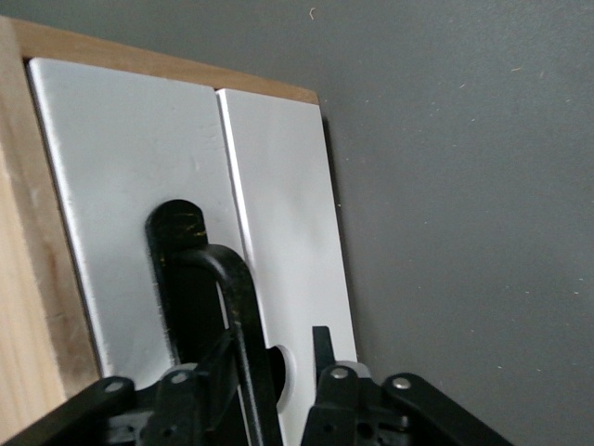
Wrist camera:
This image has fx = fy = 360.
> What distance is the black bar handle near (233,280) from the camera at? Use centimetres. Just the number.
14.4
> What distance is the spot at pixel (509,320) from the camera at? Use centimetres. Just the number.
23.5
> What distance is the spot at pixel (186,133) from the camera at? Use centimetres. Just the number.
16.7
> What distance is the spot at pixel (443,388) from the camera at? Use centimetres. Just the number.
26.7
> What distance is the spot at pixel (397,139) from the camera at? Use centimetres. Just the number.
25.2
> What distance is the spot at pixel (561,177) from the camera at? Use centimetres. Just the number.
20.7
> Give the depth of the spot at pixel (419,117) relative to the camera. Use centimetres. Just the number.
24.2
